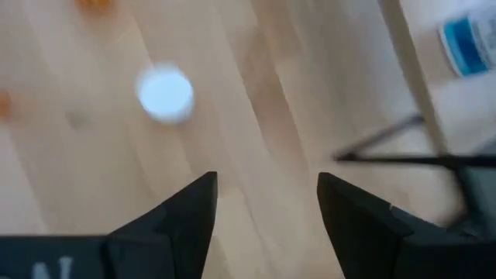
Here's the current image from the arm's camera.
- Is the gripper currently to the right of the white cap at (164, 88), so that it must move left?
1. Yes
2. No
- 1
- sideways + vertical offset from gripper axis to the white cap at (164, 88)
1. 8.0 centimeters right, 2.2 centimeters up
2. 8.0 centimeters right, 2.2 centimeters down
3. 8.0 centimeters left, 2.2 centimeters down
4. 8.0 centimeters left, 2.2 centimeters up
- 4
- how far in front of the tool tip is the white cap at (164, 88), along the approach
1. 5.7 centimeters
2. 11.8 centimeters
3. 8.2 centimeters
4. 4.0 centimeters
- 2
